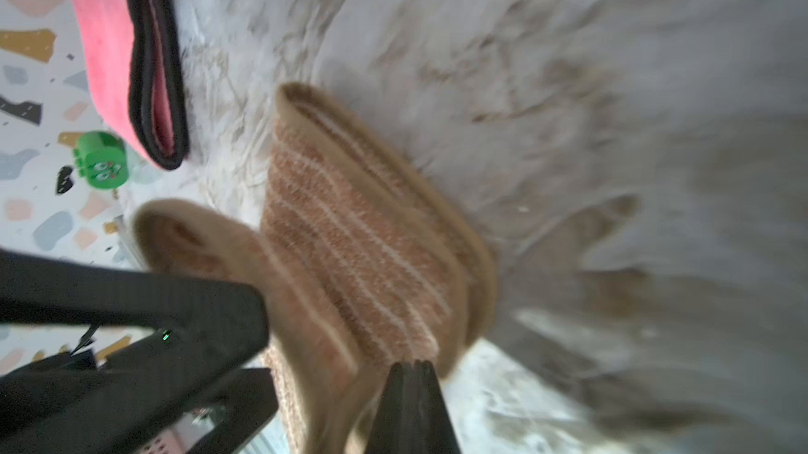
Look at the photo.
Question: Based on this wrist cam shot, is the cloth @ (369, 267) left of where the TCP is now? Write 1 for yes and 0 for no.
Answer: 1

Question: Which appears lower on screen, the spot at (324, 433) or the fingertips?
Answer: the spot at (324, 433)

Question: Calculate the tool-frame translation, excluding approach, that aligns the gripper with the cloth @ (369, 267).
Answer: 0.016 m left, then 0.023 m up

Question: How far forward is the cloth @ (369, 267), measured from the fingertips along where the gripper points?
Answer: approx. 0.021 m

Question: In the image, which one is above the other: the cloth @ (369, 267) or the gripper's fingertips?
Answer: the cloth @ (369, 267)

